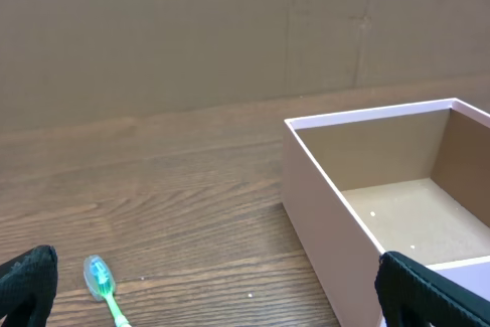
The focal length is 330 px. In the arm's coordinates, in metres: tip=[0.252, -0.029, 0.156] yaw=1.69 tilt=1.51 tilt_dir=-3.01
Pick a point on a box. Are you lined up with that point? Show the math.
Box: at (412, 176)
Where the gripper would land, going straight down: below the image
Offset right in the image ≈ 0.217 m
Offset up in the image ≈ 0.250 m
Image right, in the arm's axes = (cos(yaw), sin(yaw)) = (cos(1.69), sin(1.69)) = (-0.119, 0.993)
Image up, in the arm's axes = (-sin(yaw), cos(yaw)) = (-0.993, -0.119)
Move = offset right × image right + offset up × image up = 0.217 × (-0.119, 0.993) + 0.250 × (-0.993, -0.119) = (-0.274, 0.186) m
Goal = tip + move = (0.252, -0.029) + (-0.274, 0.186) = (-0.022, 0.157) m
Distance to move = √((-0.274)² + 0.186²) = 0.331 m
Lined up (within 0.02 m)? 0.331 ≥ 0.02, so no
